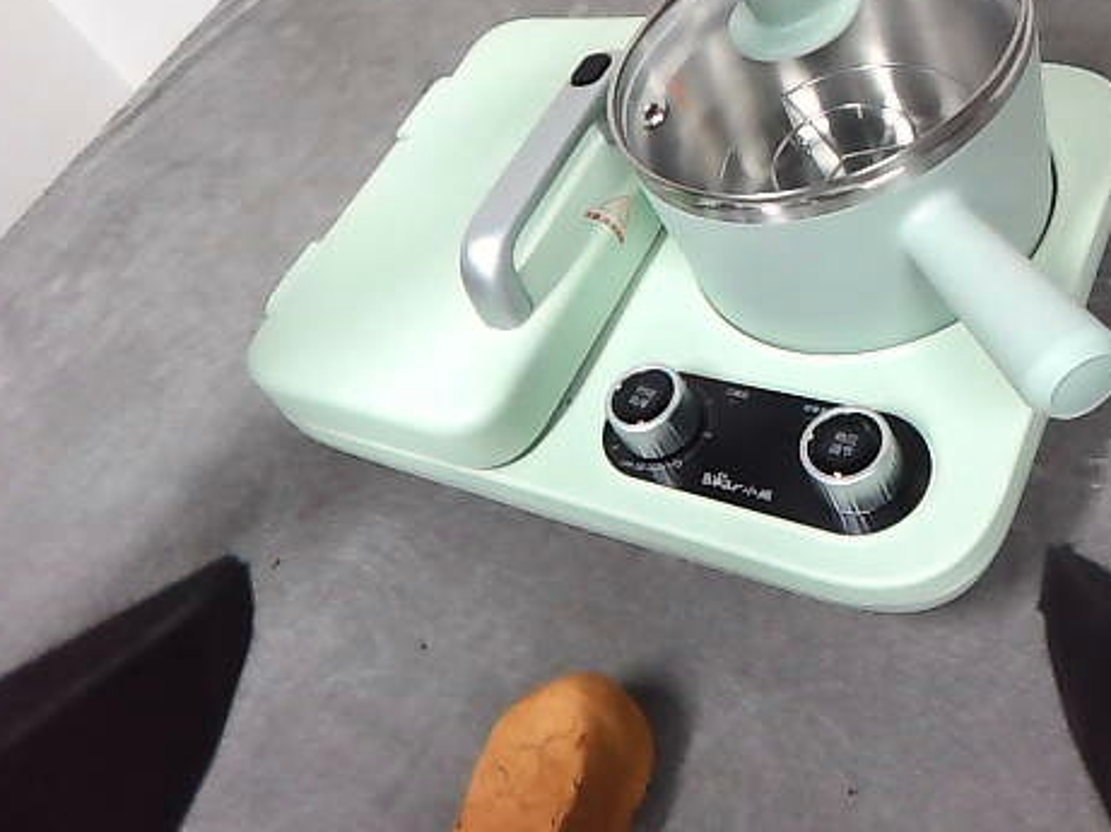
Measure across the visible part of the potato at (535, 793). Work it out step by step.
Real span ~ 5.9 cm
Edges: (473, 773), (631, 825)
Apparent span = sqrt((631 - 473)**2 + (825 - 773)**2) = 166 px
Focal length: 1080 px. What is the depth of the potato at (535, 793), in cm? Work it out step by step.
Distance = focal length * real span / apparent span = 1080 * 5.9 / 166 = 38.4 cm
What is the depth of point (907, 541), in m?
0.366
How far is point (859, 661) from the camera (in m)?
0.404
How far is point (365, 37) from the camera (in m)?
0.856
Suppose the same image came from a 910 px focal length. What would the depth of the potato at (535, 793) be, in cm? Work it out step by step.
Distance = focal length * real span / apparent span = 910 * 5.9 / 166 = 32.3 cm
